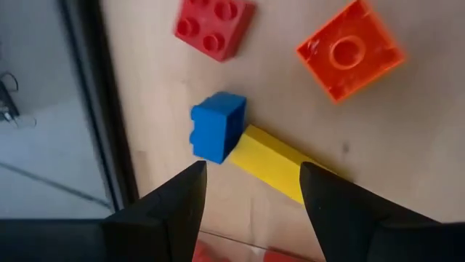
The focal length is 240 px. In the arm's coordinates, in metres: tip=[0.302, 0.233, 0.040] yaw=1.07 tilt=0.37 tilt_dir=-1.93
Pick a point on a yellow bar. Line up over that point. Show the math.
Yellow bar: pixel (276, 163)
Going straight down, the gripper lands at: (270, 147)
Gap right in the picture ≈ 0.004 m
Gap up in the picture ≈ -0.009 m
Picture right, in the arm's axes = (cos(yaw), sin(yaw)) = (cos(1.07), sin(1.07)) = (0.480, 0.877)
Picture up, in the arm's axes = (-sin(yaw), cos(yaw)) = (-0.877, 0.480)
Move = gap right · picture right + gap up · picture up = 0.004 · (0.480, 0.877) + (-0.009) · (-0.877, 0.480) = (0.010, -0.001) m
New position = tip + move = (0.302, 0.233) + (0.010, -0.001) = (0.312, 0.232) m
Distance to move = √(0.010² + (-0.001)²) = 0.010 m
Lined up to begin with (within 0.02 m)? 0.010 < 0.02, so yes
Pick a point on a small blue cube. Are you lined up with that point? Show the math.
Small blue cube: pixel (216, 136)
Going straight down, the gripper lands at: (270, 147)
Gap right in the picture ≈ -0.025 m
Gap up in the picture ≈ 0.010 m
Picture right, in the arm's axes = (cos(yaw), sin(yaw)) = (cos(1.07), sin(1.07)) = (0.480, 0.877)
Picture up, in the arm's axes = (-sin(yaw), cos(yaw)) = (-0.877, 0.480)
Move = gap right · picture right + gap up · picture up = -0.025 · (0.480, 0.877) + 0.010 · (-0.877, 0.480) = (-0.021, -0.017) m
New position = tip + move = (0.302, 0.233) + (-0.021, -0.017) = (0.281, 0.216) m
Distance to move = √((-0.021)² + (-0.017)²) = 0.027 m
Lined up (within 0.02 m)? 0.027 ≥ 0.02, so no
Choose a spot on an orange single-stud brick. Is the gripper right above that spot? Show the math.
Orange single-stud brick: pixel (351, 49)
Going straight down, the gripper lands at: (270, 147)
Gap right in the picture ≈ 0.033 m
Gap up in the picture ≈ 0.054 m
Picture right, in the arm's axes = (cos(yaw), sin(yaw)) = (cos(1.07), sin(1.07)) = (0.480, 0.877)
Picture up, in the arm's axes = (-sin(yaw), cos(yaw)) = (-0.877, 0.480)
Move = gap right · picture right + gap up · picture up = 0.033 · (0.480, 0.877) + 0.054 · (-0.877, 0.480) = (-0.032, 0.055) m
New position = tip + move = (0.302, 0.233) + (-0.032, 0.055) = (0.270, 0.288) m
Distance to move = √((-0.032)² + 0.055²) = 0.064 m
Lined up (within 0.02 m)? 0.064 ≥ 0.02, so no
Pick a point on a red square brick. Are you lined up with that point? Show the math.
Red square brick: pixel (214, 26)
Going straight down, the gripper lands at: (270, 147)
Gap right in the picture ≈ -0.029 m
Gap up in the picture ≈ 0.064 m
Picture right, in the arm's axes = (cos(yaw), sin(yaw)) = (cos(1.07), sin(1.07)) = (0.480, 0.877)
Picture up, in the arm's axes = (-sin(yaw), cos(yaw)) = (-0.877, 0.480)
Move = gap right · picture right + gap up · picture up = -0.029 · (0.480, 0.877) + 0.064 · (-0.877, 0.480) = (-0.070, 0.005) m
New position = tip + move = (0.302, 0.233) + (-0.070, 0.005) = (0.232, 0.238) m
Distance to move = √((-0.070)² + 0.005²) = 0.070 m
Lined up (within 0.02 m)? 0.070 ≥ 0.02, so no
